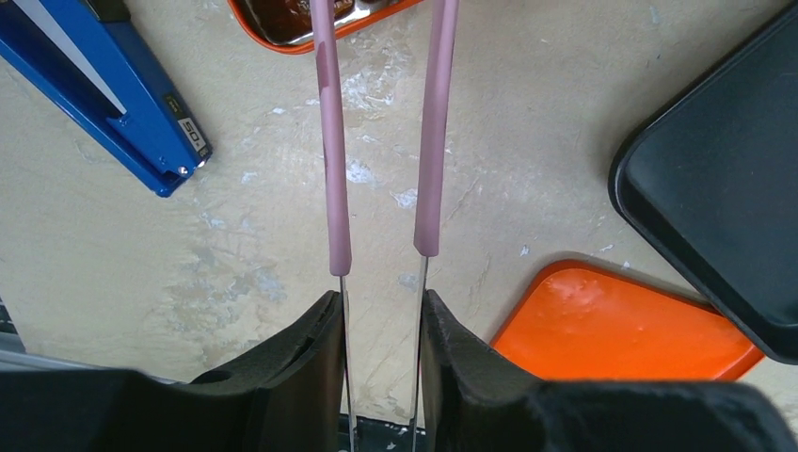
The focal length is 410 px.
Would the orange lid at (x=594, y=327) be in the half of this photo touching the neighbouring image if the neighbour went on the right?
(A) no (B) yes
(B)

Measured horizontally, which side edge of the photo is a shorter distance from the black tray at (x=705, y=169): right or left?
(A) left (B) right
(B)

